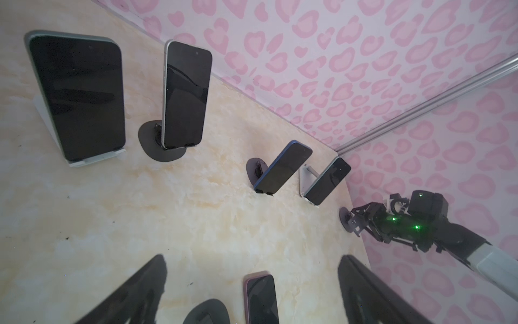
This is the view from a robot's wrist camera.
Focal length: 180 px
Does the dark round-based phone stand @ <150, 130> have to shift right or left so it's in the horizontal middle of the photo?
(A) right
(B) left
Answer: A
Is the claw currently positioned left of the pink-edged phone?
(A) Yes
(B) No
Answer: A
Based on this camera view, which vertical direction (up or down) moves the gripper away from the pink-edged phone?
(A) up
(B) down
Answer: A
